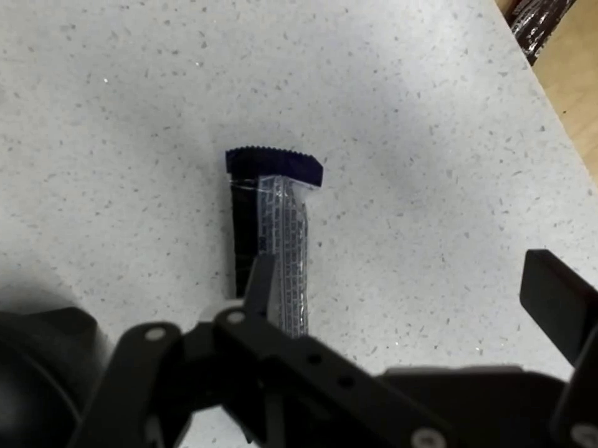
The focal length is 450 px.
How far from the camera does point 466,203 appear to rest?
21.9 cm

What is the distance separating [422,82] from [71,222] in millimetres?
194

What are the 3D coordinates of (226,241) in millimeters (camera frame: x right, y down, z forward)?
(-38, 9, 239)

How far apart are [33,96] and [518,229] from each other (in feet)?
0.823

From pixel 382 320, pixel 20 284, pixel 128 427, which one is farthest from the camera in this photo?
pixel 20 284

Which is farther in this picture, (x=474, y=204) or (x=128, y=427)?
(x=474, y=204)

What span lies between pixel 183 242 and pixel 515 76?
0.594ft

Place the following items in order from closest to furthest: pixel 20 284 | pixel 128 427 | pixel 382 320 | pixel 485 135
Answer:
1. pixel 128 427
2. pixel 485 135
3. pixel 382 320
4. pixel 20 284

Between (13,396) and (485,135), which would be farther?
(13,396)

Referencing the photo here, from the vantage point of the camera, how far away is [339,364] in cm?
8.8

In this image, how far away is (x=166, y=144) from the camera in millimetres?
231

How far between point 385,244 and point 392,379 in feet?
0.461

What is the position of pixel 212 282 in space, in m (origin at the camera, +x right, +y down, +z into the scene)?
(-0.046, 0.031, 0.246)

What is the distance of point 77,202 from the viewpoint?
24.5 centimetres

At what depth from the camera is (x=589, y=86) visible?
0.336 metres

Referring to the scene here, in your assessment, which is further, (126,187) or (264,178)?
(126,187)

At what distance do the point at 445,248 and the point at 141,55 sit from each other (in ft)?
0.580

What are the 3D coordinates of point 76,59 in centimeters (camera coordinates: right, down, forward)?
(-10.9, -8.1, 22.7)

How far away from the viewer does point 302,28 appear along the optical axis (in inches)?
8.25

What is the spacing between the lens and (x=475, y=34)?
7.90 inches

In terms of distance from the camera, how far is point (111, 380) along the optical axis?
0.092 meters

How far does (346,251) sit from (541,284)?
10.4 centimetres

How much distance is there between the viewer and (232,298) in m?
0.246
